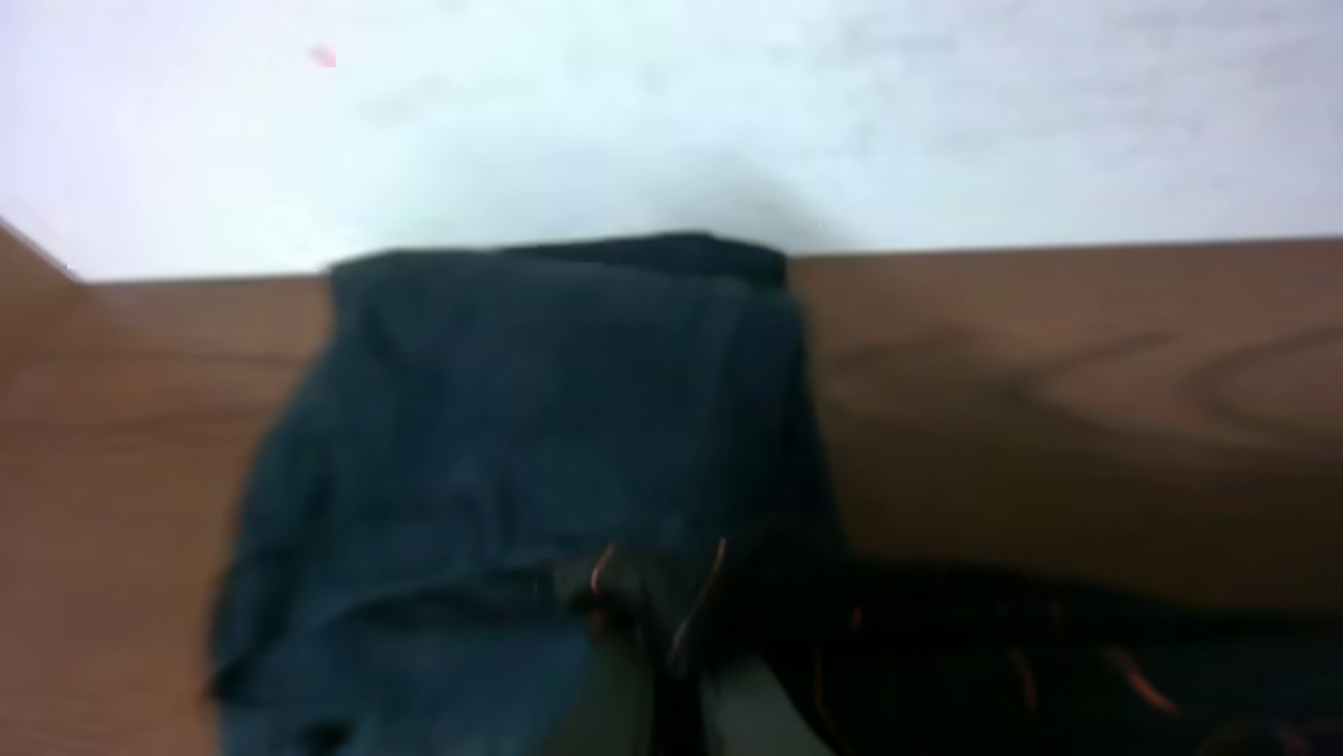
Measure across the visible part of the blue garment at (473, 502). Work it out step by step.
True span ~ 27.1 cm
Opposite edges: (241, 516), (825, 481)
Apparent span = sqrt((825 - 241)**2 + (516 - 481)**2) = 585 px
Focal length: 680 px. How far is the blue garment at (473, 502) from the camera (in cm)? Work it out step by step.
Distance = focal length * true span / apparent span = 680 * 27.1 / 585 = 31.5 cm
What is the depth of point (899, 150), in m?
0.368
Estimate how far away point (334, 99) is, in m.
0.384
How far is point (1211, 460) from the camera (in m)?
0.328
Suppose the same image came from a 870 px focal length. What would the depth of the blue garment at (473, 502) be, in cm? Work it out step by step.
Distance = focal length * true span / apparent span = 870 * 27.1 / 585 = 40.3 cm
